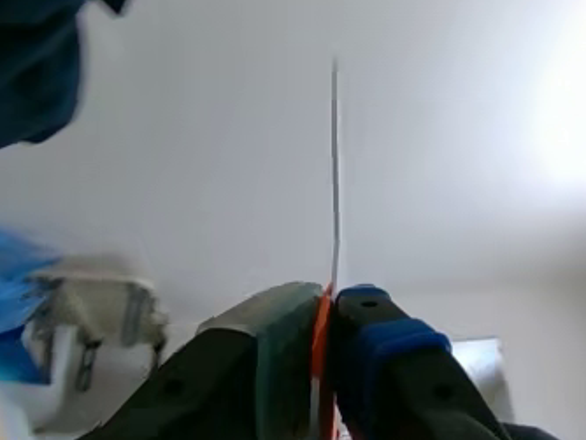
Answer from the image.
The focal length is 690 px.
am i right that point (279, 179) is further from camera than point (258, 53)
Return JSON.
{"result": true}
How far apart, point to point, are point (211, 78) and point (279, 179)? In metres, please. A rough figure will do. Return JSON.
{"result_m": 0.4}
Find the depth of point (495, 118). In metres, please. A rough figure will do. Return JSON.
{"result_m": 1.6}
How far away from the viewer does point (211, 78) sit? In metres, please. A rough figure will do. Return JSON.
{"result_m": 1.5}
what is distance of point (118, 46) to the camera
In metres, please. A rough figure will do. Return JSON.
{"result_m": 1.4}
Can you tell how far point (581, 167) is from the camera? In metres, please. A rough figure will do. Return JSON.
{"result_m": 1.8}
